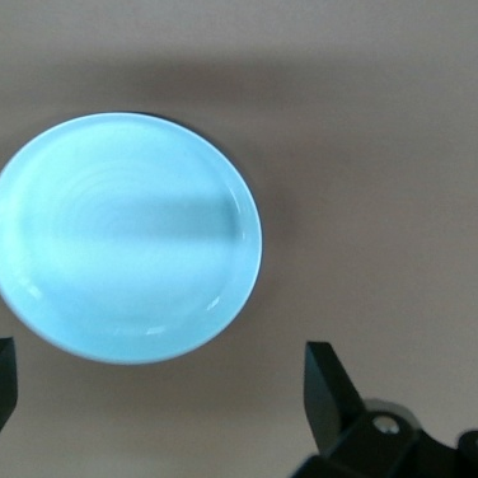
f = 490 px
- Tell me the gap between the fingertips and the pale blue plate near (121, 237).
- Looks like 0.188 m.
